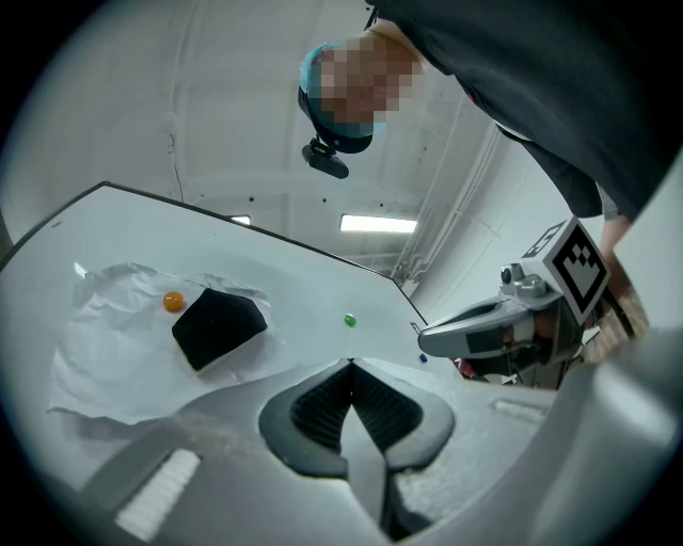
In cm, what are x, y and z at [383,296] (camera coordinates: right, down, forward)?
(15.3, 8.5, 60.9)

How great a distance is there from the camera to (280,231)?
247.7cm

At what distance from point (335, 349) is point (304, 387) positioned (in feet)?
0.759

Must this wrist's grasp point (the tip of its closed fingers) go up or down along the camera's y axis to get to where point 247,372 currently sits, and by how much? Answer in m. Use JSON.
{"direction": "down", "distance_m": 0.068}

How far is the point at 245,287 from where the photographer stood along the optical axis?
24.6 cm

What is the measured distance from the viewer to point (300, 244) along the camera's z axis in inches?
20.50

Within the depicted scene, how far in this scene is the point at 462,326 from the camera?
11.5 centimetres

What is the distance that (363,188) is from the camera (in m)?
2.499

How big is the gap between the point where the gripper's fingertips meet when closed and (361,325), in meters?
0.285

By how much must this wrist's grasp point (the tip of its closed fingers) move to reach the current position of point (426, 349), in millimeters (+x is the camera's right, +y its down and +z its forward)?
(68, 15, 21)

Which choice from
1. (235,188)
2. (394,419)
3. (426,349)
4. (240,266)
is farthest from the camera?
(235,188)

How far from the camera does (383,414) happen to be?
0.068 m

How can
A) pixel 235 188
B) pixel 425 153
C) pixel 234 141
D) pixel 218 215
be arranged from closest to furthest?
pixel 218 215
pixel 234 141
pixel 235 188
pixel 425 153

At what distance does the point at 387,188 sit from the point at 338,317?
2.941 metres

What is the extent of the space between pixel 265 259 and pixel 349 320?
0.797 ft

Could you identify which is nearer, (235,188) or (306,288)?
(306,288)

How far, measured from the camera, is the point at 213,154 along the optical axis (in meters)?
1.387

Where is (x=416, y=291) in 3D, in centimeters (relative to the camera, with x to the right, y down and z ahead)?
(185.5, 42.6, 389.3)

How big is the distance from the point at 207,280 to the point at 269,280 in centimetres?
11.9

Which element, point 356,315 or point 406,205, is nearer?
point 356,315

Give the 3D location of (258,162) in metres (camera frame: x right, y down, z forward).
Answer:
(-1.117, -1.478, 1.710)

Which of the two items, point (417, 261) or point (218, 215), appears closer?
point (218, 215)

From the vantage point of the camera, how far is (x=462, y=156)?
213.3 cm

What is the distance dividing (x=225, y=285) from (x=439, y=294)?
12.875ft

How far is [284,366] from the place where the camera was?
0.199 metres

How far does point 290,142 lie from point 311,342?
8.003ft

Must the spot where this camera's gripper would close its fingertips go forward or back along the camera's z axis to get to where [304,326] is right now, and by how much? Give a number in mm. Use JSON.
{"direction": "forward", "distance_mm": 171}
